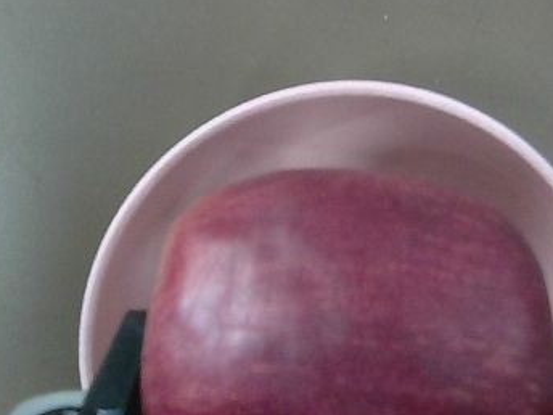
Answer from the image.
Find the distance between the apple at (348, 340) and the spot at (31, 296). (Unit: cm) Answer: 13.6 centimeters
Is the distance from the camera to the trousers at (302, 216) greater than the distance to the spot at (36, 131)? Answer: Trousers not visible
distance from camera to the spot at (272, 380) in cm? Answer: 11.6 centimeters
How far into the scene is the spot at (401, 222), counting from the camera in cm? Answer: 12.7 centimeters
